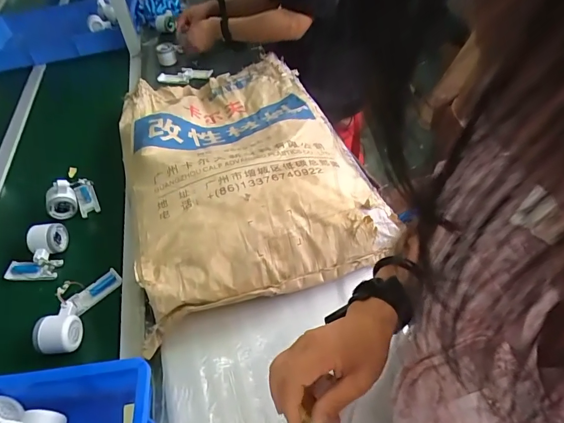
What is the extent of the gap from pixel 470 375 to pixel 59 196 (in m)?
0.785

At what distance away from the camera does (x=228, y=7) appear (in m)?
1.375

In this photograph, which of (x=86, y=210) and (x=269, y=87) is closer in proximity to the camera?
(x=86, y=210)

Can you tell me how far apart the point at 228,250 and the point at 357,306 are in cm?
26.6

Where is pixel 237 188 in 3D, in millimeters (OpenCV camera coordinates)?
(-76, -39, 657)

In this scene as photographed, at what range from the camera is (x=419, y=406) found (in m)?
0.334

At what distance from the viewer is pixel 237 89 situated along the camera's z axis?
42.66 inches

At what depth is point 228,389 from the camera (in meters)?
0.555

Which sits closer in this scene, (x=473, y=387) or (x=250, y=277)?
(x=473, y=387)

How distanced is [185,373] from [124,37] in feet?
3.763

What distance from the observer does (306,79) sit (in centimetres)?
113.9

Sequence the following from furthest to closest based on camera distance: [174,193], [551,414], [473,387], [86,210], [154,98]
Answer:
1. [154,98]
2. [86,210]
3. [174,193]
4. [473,387]
5. [551,414]

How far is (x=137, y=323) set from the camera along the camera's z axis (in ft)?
2.114

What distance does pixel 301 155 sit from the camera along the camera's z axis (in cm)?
73.5

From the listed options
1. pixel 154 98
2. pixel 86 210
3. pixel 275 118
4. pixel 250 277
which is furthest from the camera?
pixel 154 98

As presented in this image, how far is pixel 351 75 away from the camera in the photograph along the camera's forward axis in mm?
1304

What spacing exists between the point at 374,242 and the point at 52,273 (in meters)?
0.584

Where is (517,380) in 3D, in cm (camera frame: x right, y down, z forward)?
(14.8, 10.7, 25.4)

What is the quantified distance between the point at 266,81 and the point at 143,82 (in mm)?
319

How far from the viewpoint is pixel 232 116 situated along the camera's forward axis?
98.8 cm

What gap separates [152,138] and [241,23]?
50.1 centimetres

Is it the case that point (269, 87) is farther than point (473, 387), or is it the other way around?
point (269, 87)

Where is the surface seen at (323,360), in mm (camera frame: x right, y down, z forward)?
(34, 122, 322)
